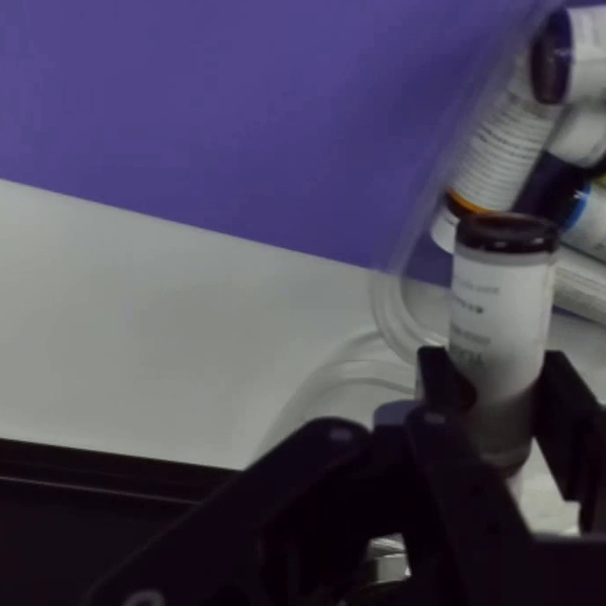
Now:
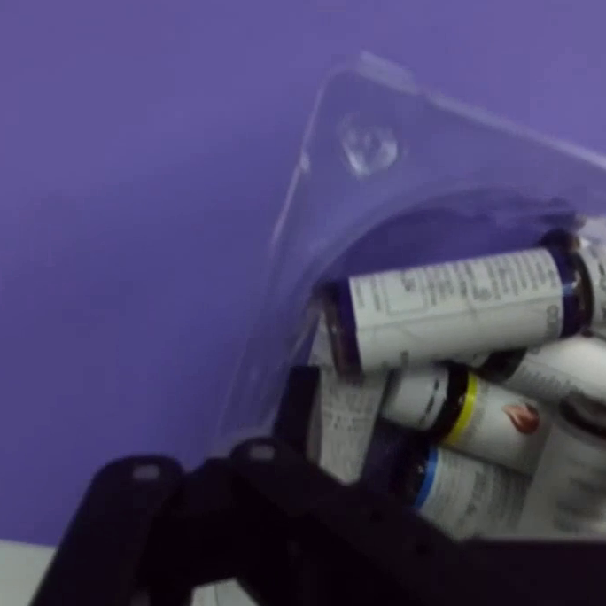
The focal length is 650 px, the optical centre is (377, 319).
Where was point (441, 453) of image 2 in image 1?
[594, 187]
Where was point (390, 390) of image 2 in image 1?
[562, 126]
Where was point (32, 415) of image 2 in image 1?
[229, 120]
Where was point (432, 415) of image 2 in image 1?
[597, 154]
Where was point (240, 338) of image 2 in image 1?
[425, 63]
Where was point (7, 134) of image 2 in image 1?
out of view
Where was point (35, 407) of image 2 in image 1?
[233, 113]
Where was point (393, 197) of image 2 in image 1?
out of view
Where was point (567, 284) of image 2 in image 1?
out of view
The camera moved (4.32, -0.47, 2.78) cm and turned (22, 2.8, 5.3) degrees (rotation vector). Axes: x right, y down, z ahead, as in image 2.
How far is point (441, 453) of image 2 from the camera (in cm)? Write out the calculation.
Same point in image 1: (594, 187)
Lens distortion: small
Corrected for the turn = (594, 187) rotated by (-22, -2.8, -5.3) degrees = (556, 422)
Shift in x = 556 - 441 = 115 px
Pixels from centre = 556 - 377 = 179 px
Depth = (focal length * move right - pixels from centre * move ahead) / shift = (650 * 4.32 - 179 * 2.78) / 115 = (2808 - 497.62) / 115 = 2310.38 / 115 = 20.1 cm
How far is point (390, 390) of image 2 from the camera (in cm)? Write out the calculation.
Same point in image 1: (562, 126)
Lens distortion: small
Corrected for the turn = (562, 126) rotated by (-22, -2.8, -5.3) degrees = (515, 368)
Shift in x = 515 - 390 = 125 px
Pixels from centre = 515 - 377 = 138 px
Depth = (focal length * move right - pixels from centre * move ahead) / shift = (650 * 4.32 - 138 * 2.78) / 125 = (2808 - 383.64) / 125 = 2424.36 / 125 = 19.4 cm
